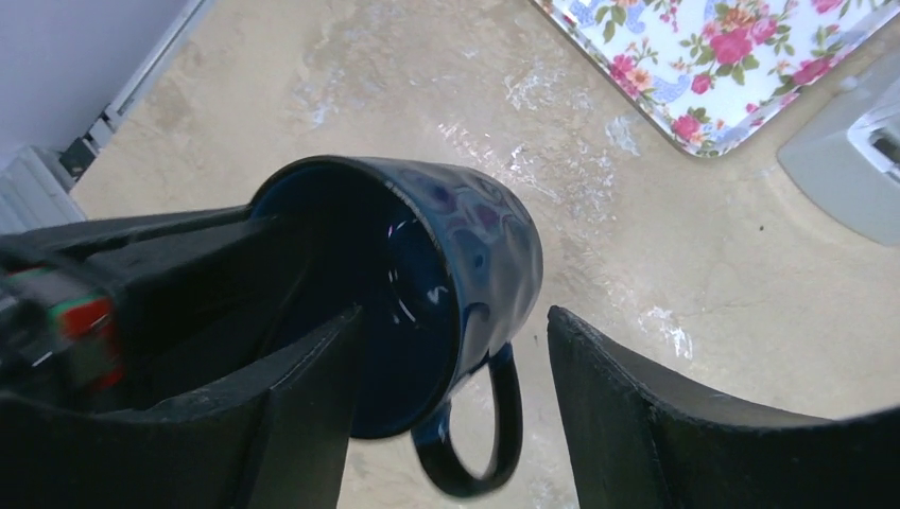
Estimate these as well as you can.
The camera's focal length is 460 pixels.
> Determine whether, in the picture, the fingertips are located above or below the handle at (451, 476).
above
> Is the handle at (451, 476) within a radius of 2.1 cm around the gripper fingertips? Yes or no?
no
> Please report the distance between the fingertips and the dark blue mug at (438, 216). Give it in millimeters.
45 mm
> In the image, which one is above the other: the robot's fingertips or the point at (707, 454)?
the robot's fingertips
